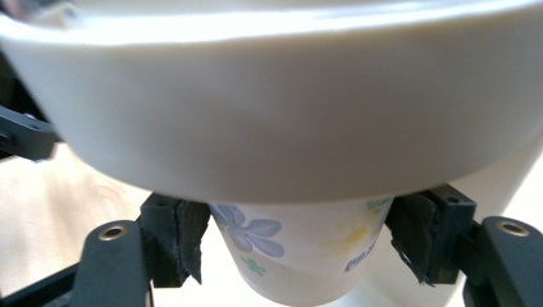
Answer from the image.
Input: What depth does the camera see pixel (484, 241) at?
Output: 2.4 in.
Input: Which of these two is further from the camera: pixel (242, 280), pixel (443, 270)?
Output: Pixel (242, 280).
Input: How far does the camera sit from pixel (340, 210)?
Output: 2.4 in.
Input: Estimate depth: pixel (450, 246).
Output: 2.7 in.
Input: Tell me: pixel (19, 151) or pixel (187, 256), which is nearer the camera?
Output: Pixel (187, 256).
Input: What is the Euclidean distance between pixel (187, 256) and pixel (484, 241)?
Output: 2.8 in.
